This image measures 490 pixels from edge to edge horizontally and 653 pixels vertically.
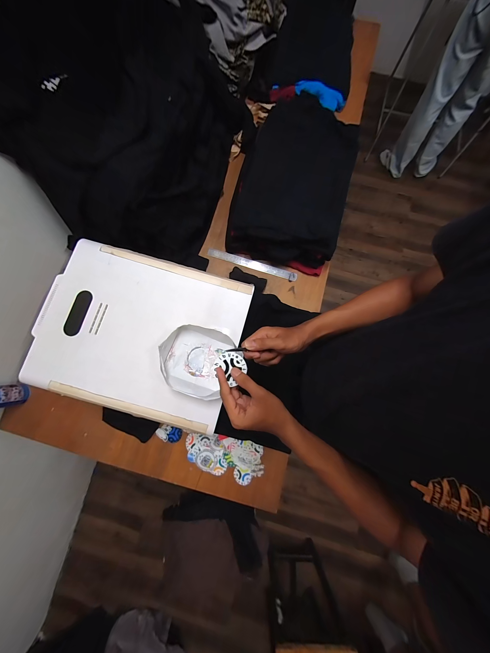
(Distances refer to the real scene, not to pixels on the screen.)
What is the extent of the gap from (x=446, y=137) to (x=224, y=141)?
5.771 feet

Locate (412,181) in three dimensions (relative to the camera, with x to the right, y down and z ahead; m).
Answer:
(1.363, -1.174, 1.791)

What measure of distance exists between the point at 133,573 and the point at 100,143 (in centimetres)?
208.7

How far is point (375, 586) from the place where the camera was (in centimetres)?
125.7

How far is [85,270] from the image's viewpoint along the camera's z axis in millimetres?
589

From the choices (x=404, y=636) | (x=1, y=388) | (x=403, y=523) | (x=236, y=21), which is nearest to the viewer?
(x=403, y=523)

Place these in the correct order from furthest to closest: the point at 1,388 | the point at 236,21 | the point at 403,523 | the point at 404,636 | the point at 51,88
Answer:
the point at 404,636 > the point at 236,21 > the point at 1,388 > the point at 51,88 > the point at 403,523

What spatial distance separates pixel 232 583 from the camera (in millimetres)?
1363

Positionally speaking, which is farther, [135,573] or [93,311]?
[135,573]

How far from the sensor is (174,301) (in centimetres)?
58.8

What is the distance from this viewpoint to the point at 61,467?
1.477m

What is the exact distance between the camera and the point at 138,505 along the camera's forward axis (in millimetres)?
1414

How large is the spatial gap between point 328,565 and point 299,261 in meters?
1.705

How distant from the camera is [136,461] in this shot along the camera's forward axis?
0.657m

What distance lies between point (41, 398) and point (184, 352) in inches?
22.06

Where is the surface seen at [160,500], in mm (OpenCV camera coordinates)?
(-555, 1145, 1450)

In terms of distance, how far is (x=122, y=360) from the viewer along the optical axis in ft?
1.846

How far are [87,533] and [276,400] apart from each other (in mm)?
1825

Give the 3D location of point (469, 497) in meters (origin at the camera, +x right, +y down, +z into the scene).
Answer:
(0.186, 0.142, 0.183)

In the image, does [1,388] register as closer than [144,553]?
Yes

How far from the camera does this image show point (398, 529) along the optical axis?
30.9 cm

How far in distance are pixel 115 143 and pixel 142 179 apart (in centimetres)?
7.9
